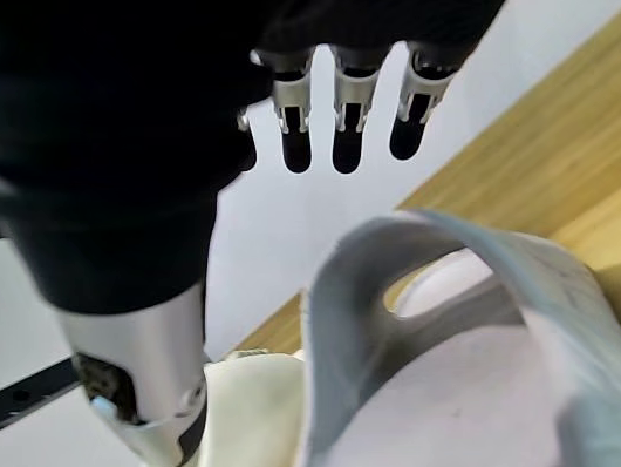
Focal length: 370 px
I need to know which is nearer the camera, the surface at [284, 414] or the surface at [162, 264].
surface at [162, 264]
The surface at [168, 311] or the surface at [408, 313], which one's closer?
surface at [168, 311]
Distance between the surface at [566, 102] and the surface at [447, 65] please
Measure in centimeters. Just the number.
13.4
